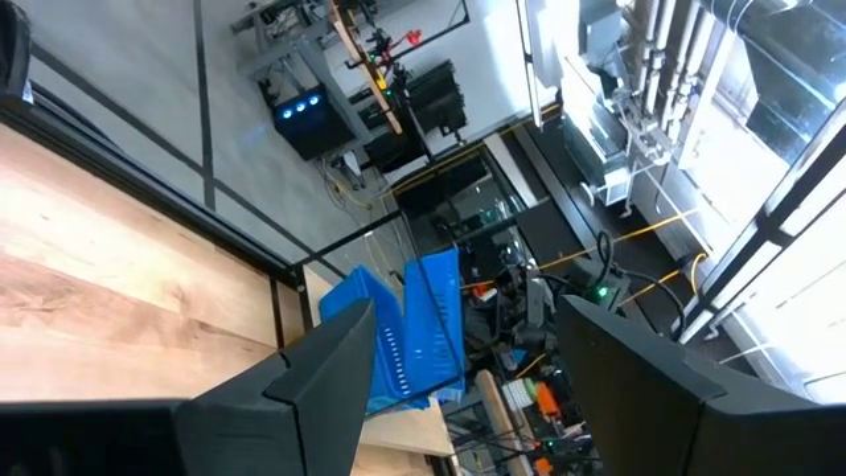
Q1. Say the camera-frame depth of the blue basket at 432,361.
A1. Approximately 38.8 cm.

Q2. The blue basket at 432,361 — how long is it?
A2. I'd guess 11.8 cm.

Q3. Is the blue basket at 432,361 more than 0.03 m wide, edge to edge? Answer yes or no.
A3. Yes.

